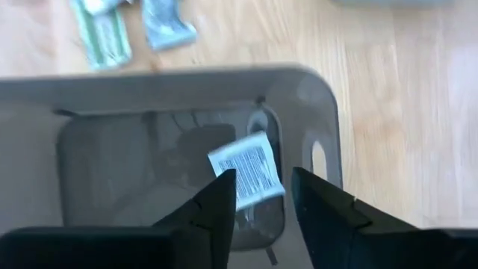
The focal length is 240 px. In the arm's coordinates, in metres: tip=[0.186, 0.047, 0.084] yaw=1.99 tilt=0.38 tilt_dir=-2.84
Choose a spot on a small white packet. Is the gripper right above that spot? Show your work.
Small white packet: at (246, 155)
Spot straight below the gripper: (249, 160)
Offset right in the picture ≈ -0.002 m
Offset up in the picture ≈ 0.004 m
Picture right, in the arm's axes = (cos(yaw), sin(yaw)) = (cos(1.99), sin(1.99)) = (-0.407, 0.913)
Picture up, in the arm's axes = (-sin(yaw), cos(yaw)) = (-0.913, -0.407)
Move = offset right · picture right + offset up · picture up = -0.002 · (-0.407, 0.913) + 0.004 · (-0.913, -0.407) = (-0.003, -0.003) m
Goal = tip + move = (0.186, 0.047) + (-0.003, -0.003) = (0.183, 0.044) m
Distance to move = √((-0.003)² + (-0.003)²) = 0.004 m
Lined up (within 0.02 m)? 0.004 < 0.02, so yes
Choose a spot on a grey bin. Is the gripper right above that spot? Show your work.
Grey bin: at (142, 131)
Spot straight below the gripper: (249, 160)
Offset right in the picture ≈ -0.085 m
Offset up in the picture ≈ 0.024 m
Picture right, in the arm's axes = (cos(yaw), sin(yaw)) = (cos(1.99), sin(1.99)) = (-0.407, 0.913)
Picture up, in the arm's axes = (-sin(yaw), cos(yaw)) = (-0.913, -0.407)
Move = offset right · picture right + offset up · picture up = -0.085 · (-0.407, 0.913) + 0.024 · (-0.913, -0.407) = (0.013, -0.087) m
Goal = tip + move = (0.186, 0.047) + (0.013, -0.087) = (0.199, -0.040) m
Distance to move = √(0.013² + (-0.087)²) = 0.088 m
Lined up (within 0.02 m)? 0.088 ≥ 0.02, so no
